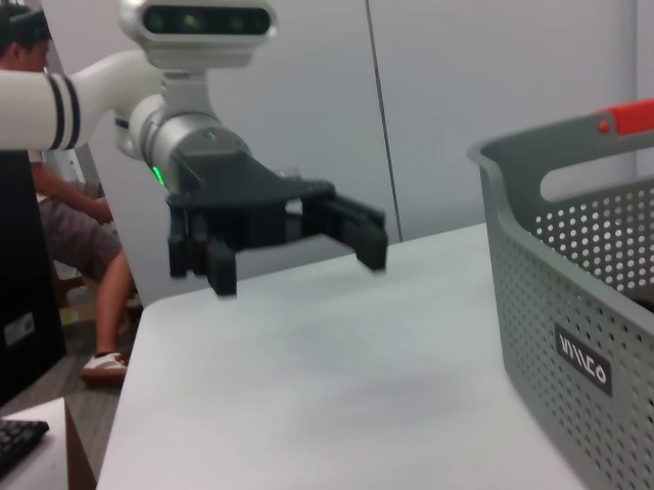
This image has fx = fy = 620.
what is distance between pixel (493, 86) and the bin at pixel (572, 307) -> 0.522 meters
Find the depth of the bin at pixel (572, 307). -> 0.344 meters
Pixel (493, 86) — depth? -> 0.801 meters
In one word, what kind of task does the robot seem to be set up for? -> Manipulation
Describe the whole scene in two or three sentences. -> A robot arm with a black gripper and a camera mounted on it hangs over a white table. A grey perforated basket with a red handle part stands on the right, in front of pale panels. On the left, a seated person is partly visible in the background, near a dark object and part of a keyboard.
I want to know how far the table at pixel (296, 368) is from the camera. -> 0.580 meters
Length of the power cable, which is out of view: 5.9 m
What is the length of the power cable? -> 5.9 m
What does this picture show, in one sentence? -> It shows a robotic arm with a black gripper above a white tabletop, next to a grey plastic basket.
